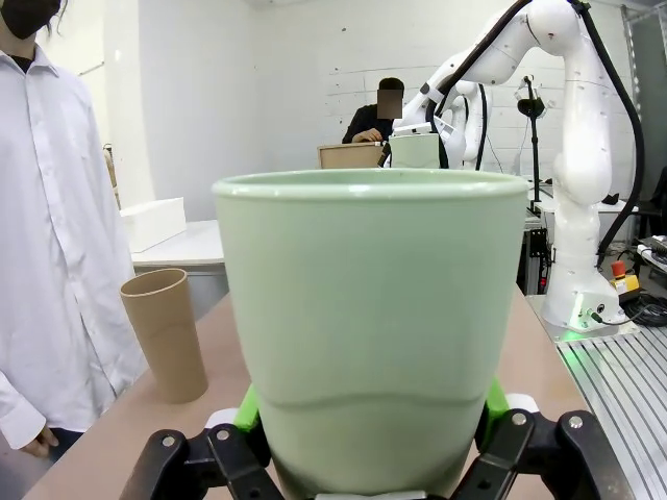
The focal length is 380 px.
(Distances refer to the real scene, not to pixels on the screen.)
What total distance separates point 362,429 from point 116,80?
224.2 cm

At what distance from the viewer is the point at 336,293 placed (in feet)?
0.21

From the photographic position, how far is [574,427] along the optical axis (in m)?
0.08

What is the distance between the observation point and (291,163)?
3.55 m

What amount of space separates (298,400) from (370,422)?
0.054ft

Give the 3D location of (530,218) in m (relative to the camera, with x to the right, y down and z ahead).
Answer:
(1.032, -0.199, 1.796)

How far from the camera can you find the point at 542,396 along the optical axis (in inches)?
14.89

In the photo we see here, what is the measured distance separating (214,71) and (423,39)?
195.1cm

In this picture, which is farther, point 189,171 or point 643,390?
point 189,171

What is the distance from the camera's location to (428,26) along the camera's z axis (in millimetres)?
3019

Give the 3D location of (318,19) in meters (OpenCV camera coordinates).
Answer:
(-0.147, -2.247, 3.107)

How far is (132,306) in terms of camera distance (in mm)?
383

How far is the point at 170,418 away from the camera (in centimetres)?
40.6

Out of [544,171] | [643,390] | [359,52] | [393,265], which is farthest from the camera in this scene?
[359,52]

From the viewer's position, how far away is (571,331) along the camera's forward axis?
71.3 centimetres

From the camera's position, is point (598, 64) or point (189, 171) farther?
point (189, 171)

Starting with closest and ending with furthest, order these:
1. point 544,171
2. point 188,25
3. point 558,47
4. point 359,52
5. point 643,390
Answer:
point 643,390 < point 558,47 < point 188,25 < point 544,171 < point 359,52

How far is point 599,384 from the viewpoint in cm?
54.3

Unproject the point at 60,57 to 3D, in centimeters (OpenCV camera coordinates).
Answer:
(-219.3, -159.6, 216.8)

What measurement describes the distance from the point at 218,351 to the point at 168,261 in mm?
718

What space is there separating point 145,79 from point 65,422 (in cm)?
180.2

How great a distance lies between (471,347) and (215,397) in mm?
446

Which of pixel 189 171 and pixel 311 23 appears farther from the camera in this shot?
pixel 311 23
